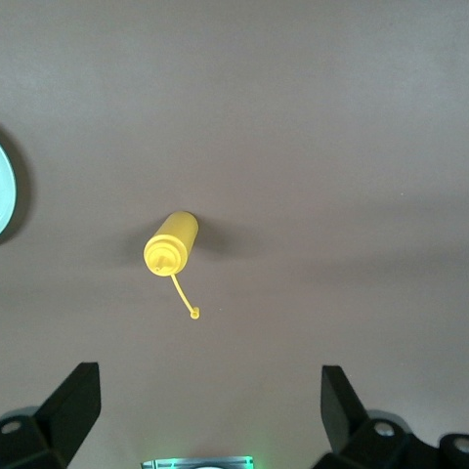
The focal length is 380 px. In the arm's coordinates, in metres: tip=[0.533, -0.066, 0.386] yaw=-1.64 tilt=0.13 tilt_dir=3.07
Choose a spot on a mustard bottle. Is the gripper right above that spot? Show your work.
Mustard bottle: at (170, 245)
Spot straight below the gripper: (228, 210)
Error right in the image ~ -0.059 m
Error up in the image ~ -0.010 m
Image right, in the arm's axes = (cos(yaw), sin(yaw)) = (cos(-1.64), sin(-1.64)) = (-0.069, -0.998)
Image up, in the arm's axes = (-sin(yaw), cos(yaw)) = (0.998, -0.069)
Move = error right * image right + error up * image up = -0.059 * (-0.069, -0.998) + (-0.010) * (0.998, -0.069) = (-0.006, 0.060) m
New position = tip + move = (0.533, -0.066) + (-0.006, 0.060) = (0.527, -0.006) m
Length of the move = sqrt((-0.006)**2 + 0.060**2) = 0.060 m
Lined up (within 0.02 m)? 0.060 >= 0.02, so no
